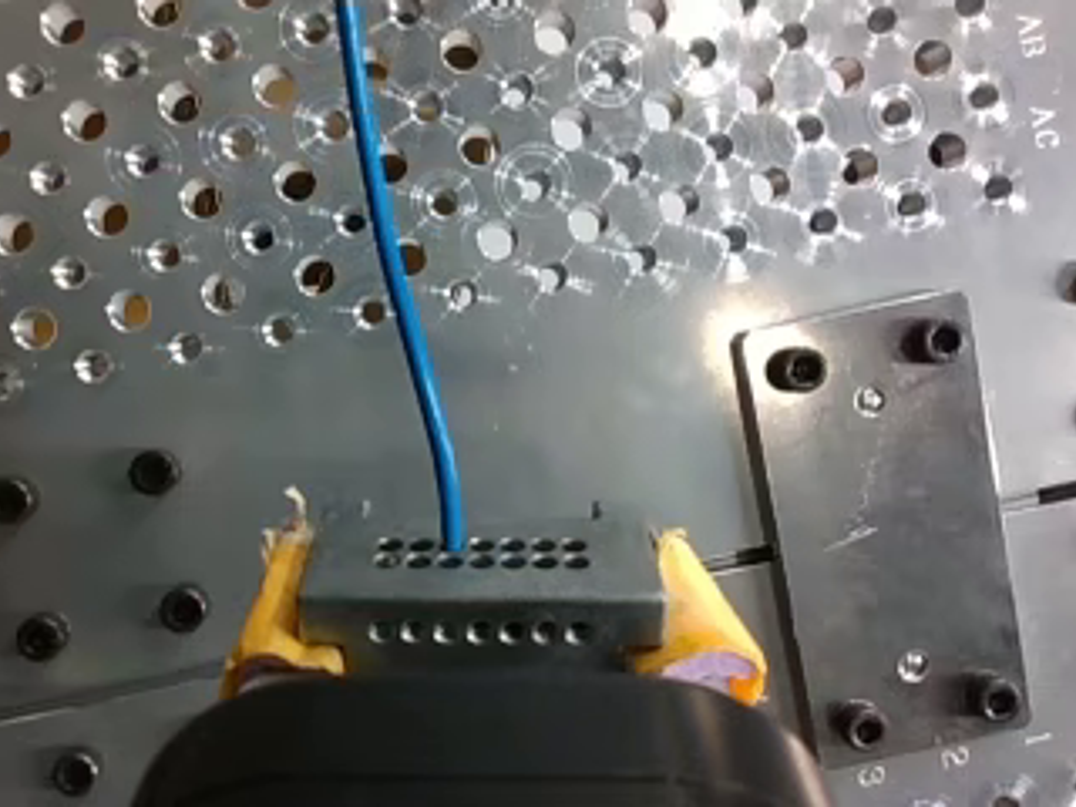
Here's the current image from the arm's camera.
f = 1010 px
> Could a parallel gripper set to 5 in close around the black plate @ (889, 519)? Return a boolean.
true
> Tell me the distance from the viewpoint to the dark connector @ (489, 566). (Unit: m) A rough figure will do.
0.12 m
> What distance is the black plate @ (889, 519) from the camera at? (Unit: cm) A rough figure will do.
22 cm
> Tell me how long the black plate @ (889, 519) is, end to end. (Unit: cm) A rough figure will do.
10 cm
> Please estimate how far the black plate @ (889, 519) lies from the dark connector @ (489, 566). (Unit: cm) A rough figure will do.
14 cm
